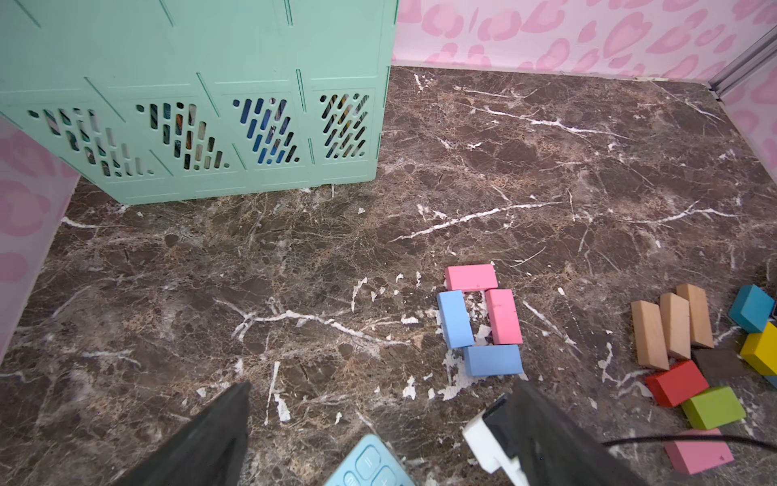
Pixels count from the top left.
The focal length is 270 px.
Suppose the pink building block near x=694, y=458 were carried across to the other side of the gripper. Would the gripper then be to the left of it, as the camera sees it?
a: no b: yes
a
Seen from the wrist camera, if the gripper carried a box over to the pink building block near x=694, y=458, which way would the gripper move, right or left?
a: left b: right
b
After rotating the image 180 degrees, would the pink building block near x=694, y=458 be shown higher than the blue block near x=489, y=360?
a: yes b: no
a
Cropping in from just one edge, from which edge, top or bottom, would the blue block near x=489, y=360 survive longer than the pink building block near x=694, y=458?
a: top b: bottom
b
